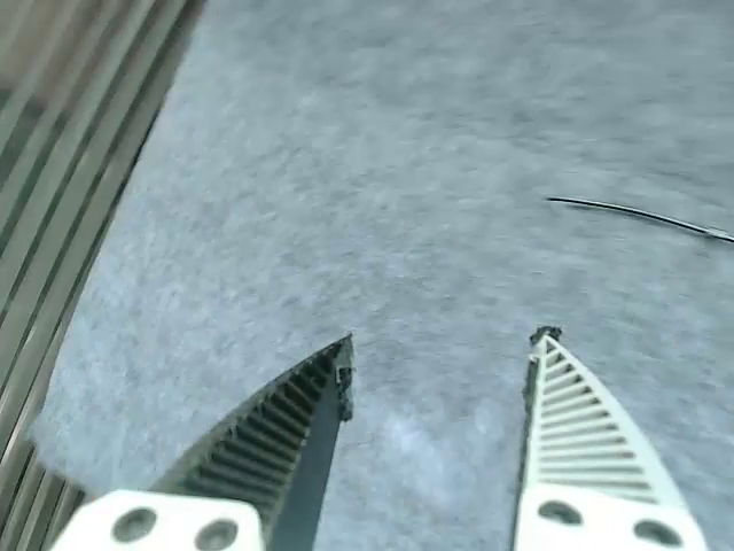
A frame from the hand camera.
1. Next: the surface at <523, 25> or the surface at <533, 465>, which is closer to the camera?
The surface at <533, 465>
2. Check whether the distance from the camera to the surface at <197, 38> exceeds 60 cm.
No
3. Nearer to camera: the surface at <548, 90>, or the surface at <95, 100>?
The surface at <548, 90>
